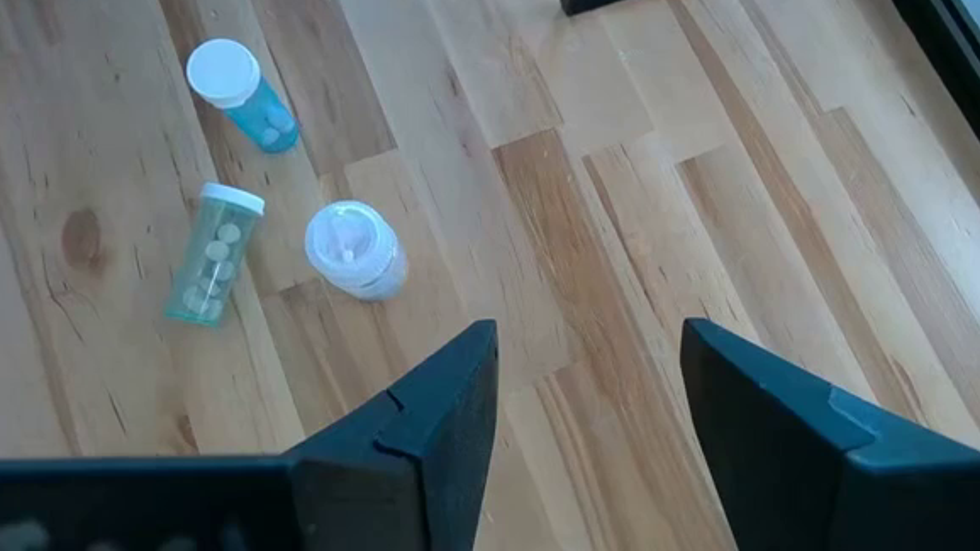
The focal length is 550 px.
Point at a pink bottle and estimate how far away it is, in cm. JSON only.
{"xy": [355, 253], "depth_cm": 21.4}
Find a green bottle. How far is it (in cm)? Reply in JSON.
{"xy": [209, 258], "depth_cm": 25.3}
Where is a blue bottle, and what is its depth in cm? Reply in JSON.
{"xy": [248, 97], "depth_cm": 22.7}
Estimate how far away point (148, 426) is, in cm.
24.4
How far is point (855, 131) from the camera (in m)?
0.320
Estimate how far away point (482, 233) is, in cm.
28.1
